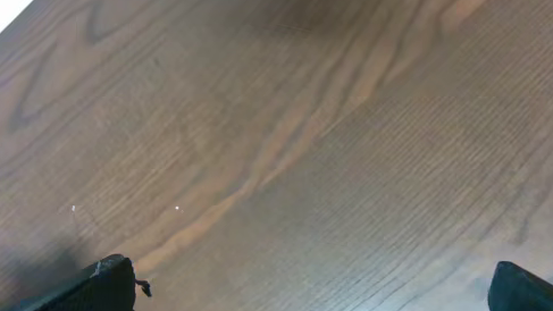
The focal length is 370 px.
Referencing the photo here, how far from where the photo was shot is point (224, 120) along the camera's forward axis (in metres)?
0.38

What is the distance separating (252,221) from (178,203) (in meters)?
0.08

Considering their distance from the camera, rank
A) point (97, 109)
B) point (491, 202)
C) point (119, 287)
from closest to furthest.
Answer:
point (119, 287)
point (491, 202)
point (97, 109)

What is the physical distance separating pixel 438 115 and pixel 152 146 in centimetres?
28.6

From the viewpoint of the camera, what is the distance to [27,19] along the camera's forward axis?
18.04 inches

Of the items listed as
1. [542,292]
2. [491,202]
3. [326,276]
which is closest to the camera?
[542,292]

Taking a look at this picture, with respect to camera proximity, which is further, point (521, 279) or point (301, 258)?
point (301, 258)

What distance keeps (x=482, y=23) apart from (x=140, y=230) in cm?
38.7

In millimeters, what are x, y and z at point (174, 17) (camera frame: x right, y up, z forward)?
(-108, 147, 402)

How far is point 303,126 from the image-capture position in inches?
13.86

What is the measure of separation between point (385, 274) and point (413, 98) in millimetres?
160

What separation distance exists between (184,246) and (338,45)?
0.820 feet

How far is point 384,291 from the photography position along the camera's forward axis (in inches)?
12.56

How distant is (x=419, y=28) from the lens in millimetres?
327

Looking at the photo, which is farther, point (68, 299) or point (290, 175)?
point (290, 175)

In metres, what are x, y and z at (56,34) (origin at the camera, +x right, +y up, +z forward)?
(-0.253, 0.140, 0.445)

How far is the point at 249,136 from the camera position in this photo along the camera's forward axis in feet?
1.21

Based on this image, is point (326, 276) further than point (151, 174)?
No

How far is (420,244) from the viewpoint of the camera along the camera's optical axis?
313 mm

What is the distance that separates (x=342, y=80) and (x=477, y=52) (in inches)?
4.79

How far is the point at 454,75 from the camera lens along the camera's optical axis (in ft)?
1.03

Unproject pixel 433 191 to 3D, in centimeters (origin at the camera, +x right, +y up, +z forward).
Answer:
(13.8, -3.1, 31.3)

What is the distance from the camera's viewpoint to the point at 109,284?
90 mm
